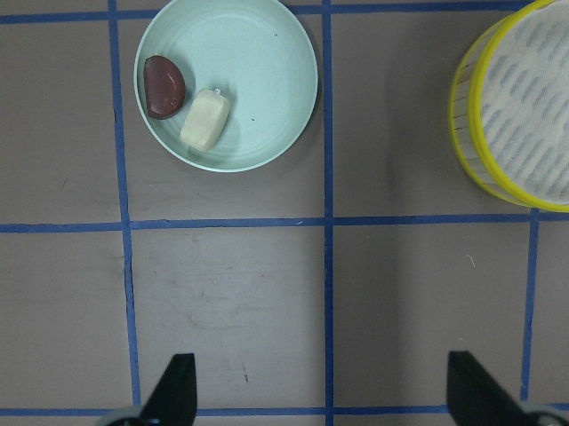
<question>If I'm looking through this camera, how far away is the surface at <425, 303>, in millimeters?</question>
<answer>It's 497 millimeters away.</answer>
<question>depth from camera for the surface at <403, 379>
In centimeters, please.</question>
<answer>About 50.8 centimeters from the camera.</answer>
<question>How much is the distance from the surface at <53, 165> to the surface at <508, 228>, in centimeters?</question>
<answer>Straight line: 54.0 centimeters.</answer>
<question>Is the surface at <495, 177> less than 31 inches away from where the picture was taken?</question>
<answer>yes</answer>
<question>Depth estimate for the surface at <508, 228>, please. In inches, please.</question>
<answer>I'd estimate 19.1 inches.</answer>
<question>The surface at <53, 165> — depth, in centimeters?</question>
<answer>Maybe 48.5 centimeters.</answer>
